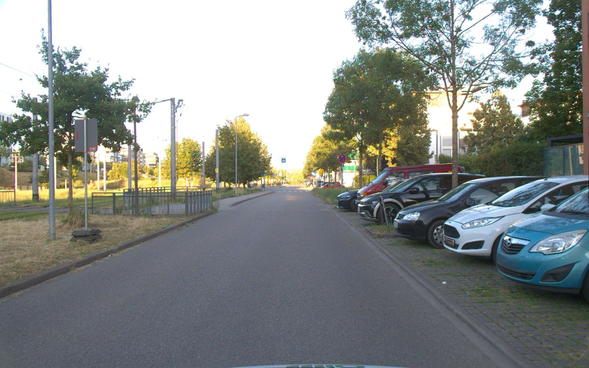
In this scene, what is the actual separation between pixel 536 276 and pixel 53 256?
8.22m

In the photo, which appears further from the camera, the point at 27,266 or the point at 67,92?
the point at 67,92

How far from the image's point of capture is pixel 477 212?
889 cm

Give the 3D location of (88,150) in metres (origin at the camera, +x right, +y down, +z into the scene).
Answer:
(-5.06, -0.69, 11.91)

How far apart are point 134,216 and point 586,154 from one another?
54.4ft

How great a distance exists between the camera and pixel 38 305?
6.34 m

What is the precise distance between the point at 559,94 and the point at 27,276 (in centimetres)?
2382

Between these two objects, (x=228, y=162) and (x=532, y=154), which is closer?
(x=532, y=154)

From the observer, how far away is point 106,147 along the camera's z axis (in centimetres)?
1553

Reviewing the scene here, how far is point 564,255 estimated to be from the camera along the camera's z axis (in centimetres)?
581

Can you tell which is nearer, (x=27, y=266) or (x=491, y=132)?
(x=27, y=266)

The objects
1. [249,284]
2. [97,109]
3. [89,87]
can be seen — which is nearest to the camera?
[249,284]

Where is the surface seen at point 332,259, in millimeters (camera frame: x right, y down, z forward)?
(634, 1447, 9518)

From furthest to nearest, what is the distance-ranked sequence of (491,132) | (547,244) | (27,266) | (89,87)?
1. (491,132)
2. (89,87)
3. (27,266)
4. (547,244)

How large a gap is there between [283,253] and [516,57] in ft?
28.8

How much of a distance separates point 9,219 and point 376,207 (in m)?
12.6

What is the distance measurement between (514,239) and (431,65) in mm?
7910

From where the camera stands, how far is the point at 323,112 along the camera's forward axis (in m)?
35.9

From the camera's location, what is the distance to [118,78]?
14967 mm

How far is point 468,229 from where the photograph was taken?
861 centimetres

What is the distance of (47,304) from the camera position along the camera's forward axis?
637cm

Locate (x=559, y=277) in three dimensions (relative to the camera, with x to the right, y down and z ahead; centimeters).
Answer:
(309, 110, 588)

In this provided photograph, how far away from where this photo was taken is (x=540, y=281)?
599 cm
